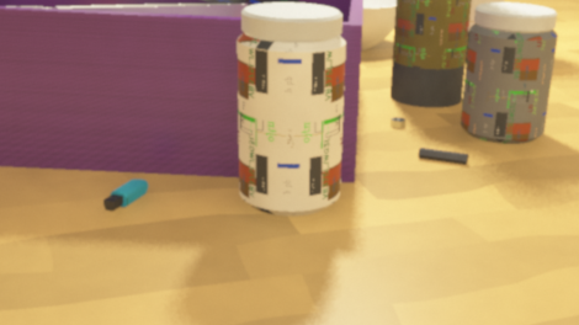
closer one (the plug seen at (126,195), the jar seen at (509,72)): plug
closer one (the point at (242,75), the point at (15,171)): point at (242,75)
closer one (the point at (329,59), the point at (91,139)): point at (329,59)
